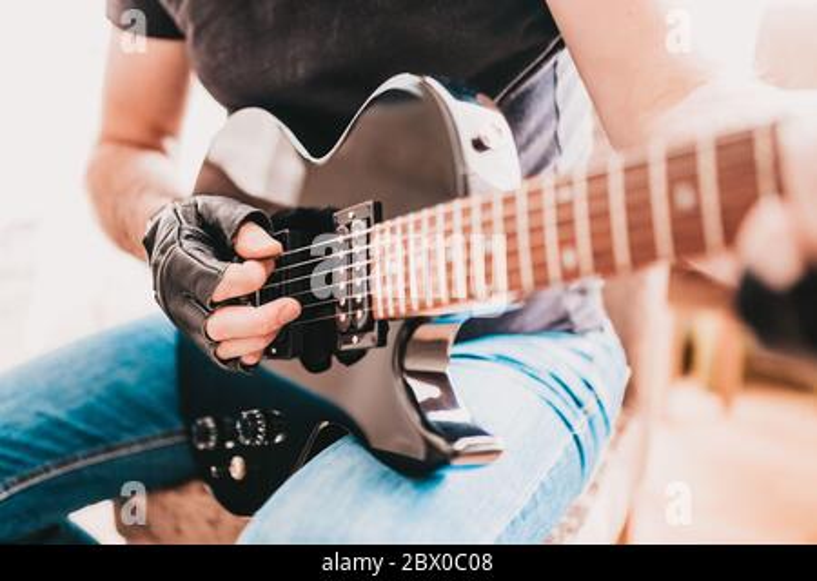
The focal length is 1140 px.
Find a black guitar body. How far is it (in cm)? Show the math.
Pixel: (398, 358)
Edge pixels: (253, 511), (413, 78)
Apparent span = sqrt((413 - 253)**2 + (511 - 78)**2) = 462 px
True span ~ 28.8 cm
Depth = focal length * true span / apparent span = 1140 * 28.8 / 462 = 71.1 cm
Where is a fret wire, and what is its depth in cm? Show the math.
Pixel: (618, 213)
Edge pixels: (614, 153), (623, 271)
Apparent span = sqrt((623 - 614)**2 + (271 - 153)**2) = 118 px
True span ~ 5.8 cm
Depth = focal length * true span / apparent span = 1140 * 5.8 / 118 = 56.0 cm
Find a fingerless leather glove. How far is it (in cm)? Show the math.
Pixel: (195, 260)
Edge pixels: (187, 334), (204, 196)
Apparent span = sqrt((204 - 187)**2 + (334 - 196)**2) = 139 px
True span ~ 9.7 cm
Depth = focal length * true span / apparent span = 1140 * 9.7 / 139 = 79.6 cm
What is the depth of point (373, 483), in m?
0.696
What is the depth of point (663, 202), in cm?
54.1
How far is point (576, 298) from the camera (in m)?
0.829
